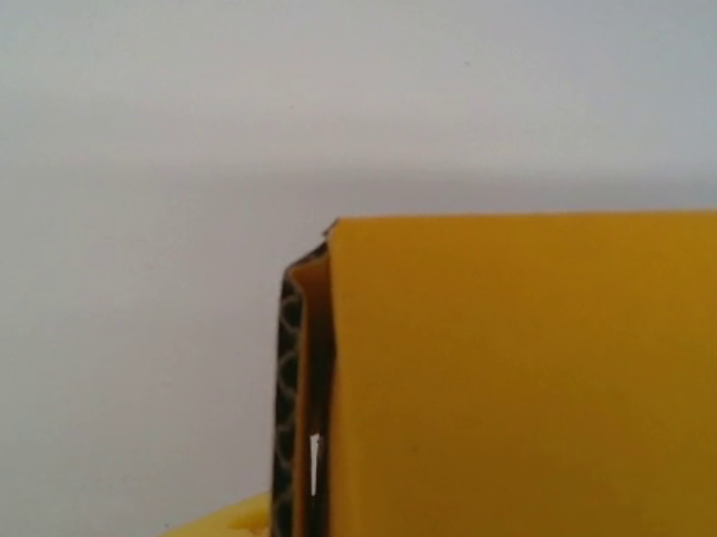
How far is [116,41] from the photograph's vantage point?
1.097ft

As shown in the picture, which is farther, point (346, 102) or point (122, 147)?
point (346, 102)

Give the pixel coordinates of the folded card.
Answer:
[569,450]

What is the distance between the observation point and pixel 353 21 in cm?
38.0

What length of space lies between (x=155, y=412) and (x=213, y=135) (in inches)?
5.80

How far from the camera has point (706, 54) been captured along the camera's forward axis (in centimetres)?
42.5

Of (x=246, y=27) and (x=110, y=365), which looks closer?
(x=110, y=365)

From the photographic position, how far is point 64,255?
25.6 cm

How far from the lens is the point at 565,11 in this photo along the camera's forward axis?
0.424 metres

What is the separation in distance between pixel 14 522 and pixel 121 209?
138 millimetres

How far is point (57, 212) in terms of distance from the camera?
26.8 cm

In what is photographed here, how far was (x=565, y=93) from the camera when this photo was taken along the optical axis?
0.376 m

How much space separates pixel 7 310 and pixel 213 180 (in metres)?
0.109

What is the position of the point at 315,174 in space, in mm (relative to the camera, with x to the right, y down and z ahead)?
(-22, -47, 307)

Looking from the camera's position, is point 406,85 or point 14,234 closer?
point 14,234

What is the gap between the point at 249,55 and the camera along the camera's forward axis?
13.65 inches

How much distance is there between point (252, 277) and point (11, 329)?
100mm

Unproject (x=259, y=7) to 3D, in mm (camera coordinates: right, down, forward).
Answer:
(-60, -158, 372)
